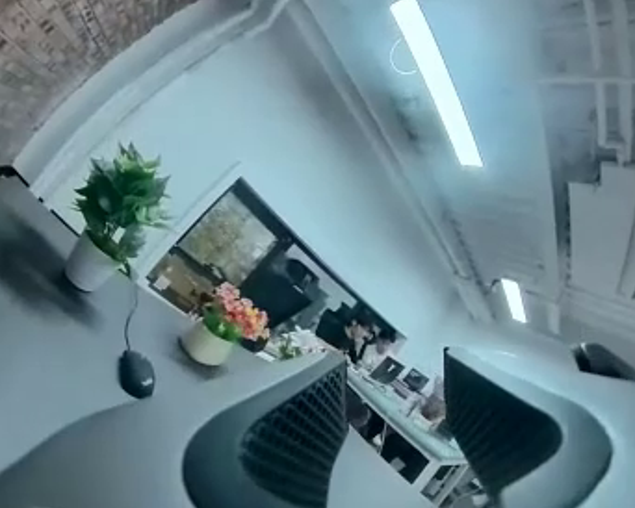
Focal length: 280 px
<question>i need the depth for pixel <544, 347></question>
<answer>Close to 3.500 m.</answer>
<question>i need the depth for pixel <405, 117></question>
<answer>Close to 2.657 m.</answer>
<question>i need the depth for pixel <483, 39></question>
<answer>Close to 1.370 m.</answer>
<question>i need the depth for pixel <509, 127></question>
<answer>Close to 1.776 m.</answer>
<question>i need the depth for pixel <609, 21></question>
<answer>Close to 0.653 m.</answer>
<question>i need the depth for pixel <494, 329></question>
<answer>Close to 4.234 m.</answer>
